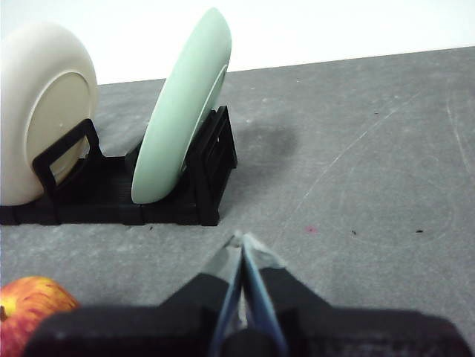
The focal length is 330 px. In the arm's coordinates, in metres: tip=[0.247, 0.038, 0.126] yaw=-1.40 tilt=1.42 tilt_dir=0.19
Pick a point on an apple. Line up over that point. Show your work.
Apple: at (30, 312)
Where the gripper would land: below the image
Offset right in the image ≈ -0.128 m
Offset up in the image ≈ 0.024 m
Image right, in the arm's axes = (cos(yaw), sin(yaw)) = (cos(-1.40), sin(-1.40)) = (0.170, -0.985)
Image up, in the arm's axes = (-sin(yaw), cos(yaw)) = (0.985, 0.170)
Move = offset right × image right + offset up × image up = -0.128 × (0.170, -0.985) + 0.024 × (0.985, 0.170) = (0.002, 0.130) m
New position = tip + move = (0.247, 0.038) + (0.002, 0.130) = (0.249, 0.168) m
Length of the move = √(0.002² + 0.130²) = 0.130 m
Already lined up (within 0.02 m)? 0.130 ≥ 0.02, so no
